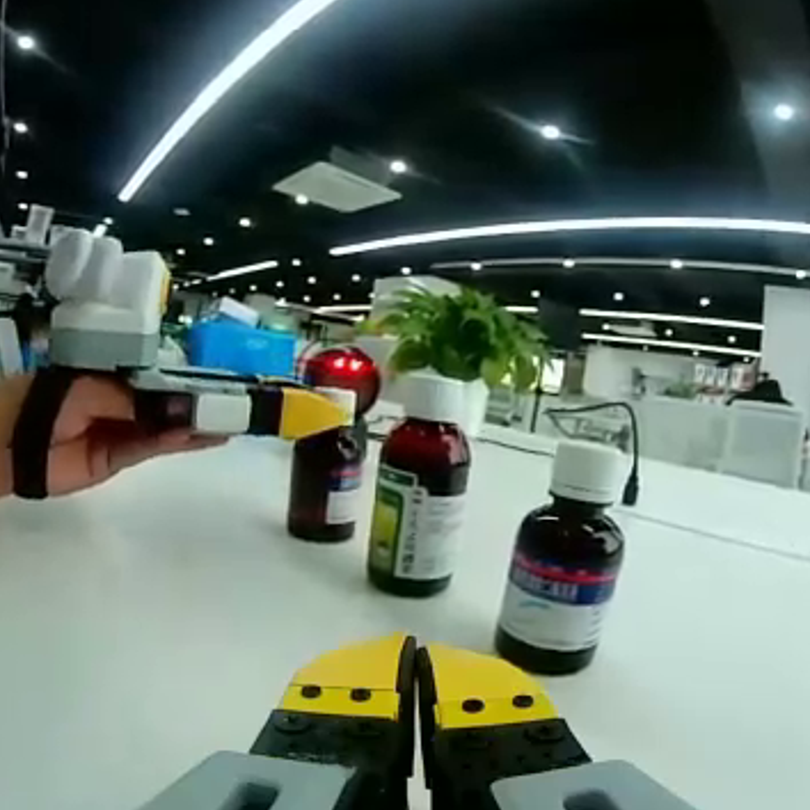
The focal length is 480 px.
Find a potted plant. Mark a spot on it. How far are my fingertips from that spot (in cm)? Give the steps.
Where the fingertips would meet: pixel (471, 603), depth ≈ 12.8 cm
Potted plant: pixel (461, 335), depth ≈ 95.2 cm
Ahead = object depth - fingertip depth = 95.2 - 12.8 = 82.4 cm
Right of the fingertips ≈ 4.7 cm
Down from the fingertips ≈ -19.8 cm
Total distance = √(ahead² + right² + down²) = √(82.4² + 4.7² + (-19.8)²) = 84.9 cm
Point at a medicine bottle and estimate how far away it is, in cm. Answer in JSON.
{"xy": [573, 543], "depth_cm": 18.1}
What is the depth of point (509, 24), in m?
2.019
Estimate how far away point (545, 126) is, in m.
2.938
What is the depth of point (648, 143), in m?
2.790
